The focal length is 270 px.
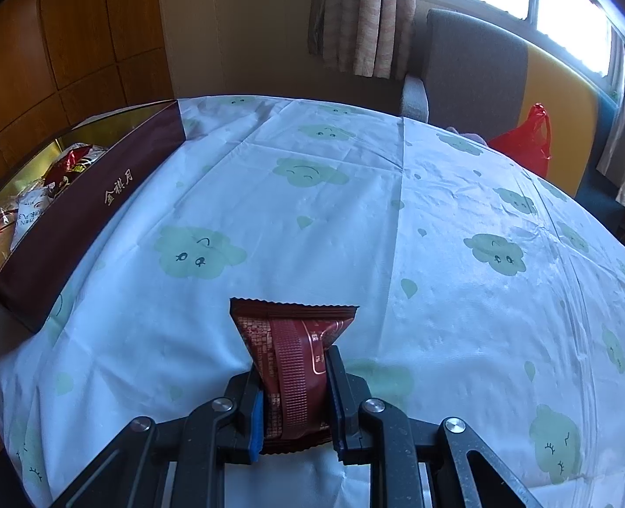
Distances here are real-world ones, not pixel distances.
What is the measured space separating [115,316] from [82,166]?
0.160 meters

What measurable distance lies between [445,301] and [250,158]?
213mm

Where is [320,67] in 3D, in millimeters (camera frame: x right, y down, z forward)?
(56, -925, 1094)

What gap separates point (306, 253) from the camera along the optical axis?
170 millimetres

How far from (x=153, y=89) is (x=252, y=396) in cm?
188.1

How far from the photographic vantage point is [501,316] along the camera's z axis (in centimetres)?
14.4

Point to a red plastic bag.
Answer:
(525, 139)

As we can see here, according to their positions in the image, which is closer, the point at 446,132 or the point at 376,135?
the point at 376,135

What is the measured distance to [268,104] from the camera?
1.197ft

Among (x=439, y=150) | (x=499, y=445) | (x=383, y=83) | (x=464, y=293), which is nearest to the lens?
(x=499, y=445)

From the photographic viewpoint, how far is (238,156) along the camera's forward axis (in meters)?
0.251

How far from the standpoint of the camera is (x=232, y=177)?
22.5 centimetres

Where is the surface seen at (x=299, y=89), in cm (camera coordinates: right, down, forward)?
(-5.4, -86.7, 121.9)

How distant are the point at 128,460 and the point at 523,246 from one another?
29.5 cm

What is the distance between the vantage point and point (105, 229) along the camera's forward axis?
17.5 centimetres

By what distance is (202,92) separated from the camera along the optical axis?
1386 millimetres

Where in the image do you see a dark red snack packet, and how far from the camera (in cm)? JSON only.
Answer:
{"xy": [294, 351], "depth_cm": 8.9}

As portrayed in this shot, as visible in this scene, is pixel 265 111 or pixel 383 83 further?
pixel 383 83

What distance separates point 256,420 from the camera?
0.069m
